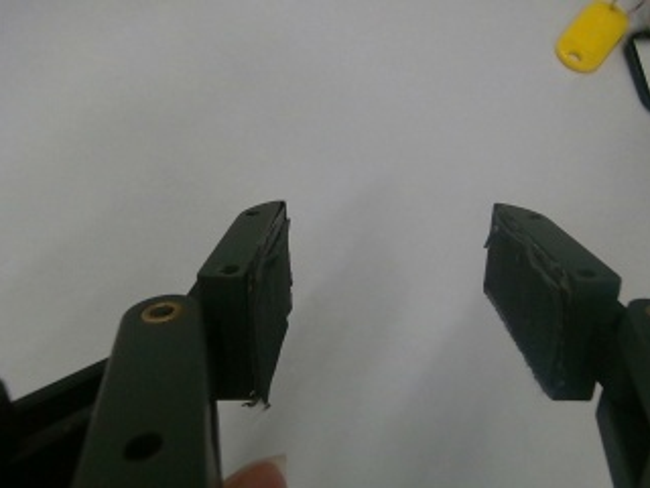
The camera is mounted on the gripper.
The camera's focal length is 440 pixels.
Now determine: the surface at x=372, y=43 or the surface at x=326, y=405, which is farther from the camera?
As for the surface at x=372, y=43 and the surface at x=326, y=405, the farther away is the surface at x=372, y=43.
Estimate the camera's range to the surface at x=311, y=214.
The image puts the surface at x=311, y=214 at a depth of 15.8 cm.
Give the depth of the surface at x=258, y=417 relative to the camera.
Relative to the camera, the surface at x=258, y=417 sits at a depth of 13.5 cm.
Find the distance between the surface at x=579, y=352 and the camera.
The distance from the camera to the surface at x=579, y=352 is 7.4 cm.
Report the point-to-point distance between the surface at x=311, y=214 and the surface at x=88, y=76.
The direct distance between the surface at x=311, y=214 and the surface at x=88, y=76 works out to 9.9 cm.
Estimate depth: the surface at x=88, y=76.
The camera sees the surface at x=88, y=76 at a depth of 17.1 cm.
